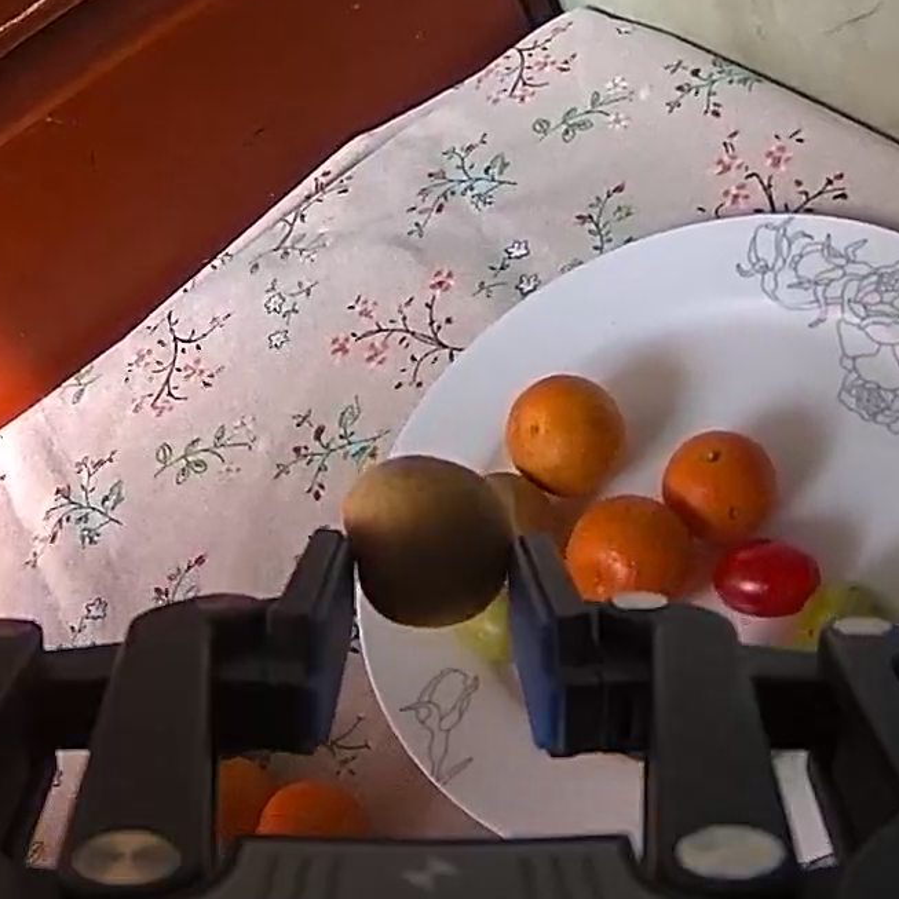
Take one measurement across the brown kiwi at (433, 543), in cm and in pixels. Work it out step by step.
Real size ≈ 2.5 cm
Edge pixels: (411, 454), (453, 624)
Apparent size = √((453 - 411)² + (624 - 454)²) = 175 px
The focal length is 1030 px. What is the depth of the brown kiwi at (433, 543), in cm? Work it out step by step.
Distance = focal length · real size / apparent size = 1030 · 2.5 / 175 = 14.7 cm
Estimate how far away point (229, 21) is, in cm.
41.4
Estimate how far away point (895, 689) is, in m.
0.073
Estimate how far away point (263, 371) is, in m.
0.397
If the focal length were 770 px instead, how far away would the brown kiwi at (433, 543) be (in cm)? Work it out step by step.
Distance = focal length · real size / apparent size = 770 · 2.5 / 175 = 11.0 cm
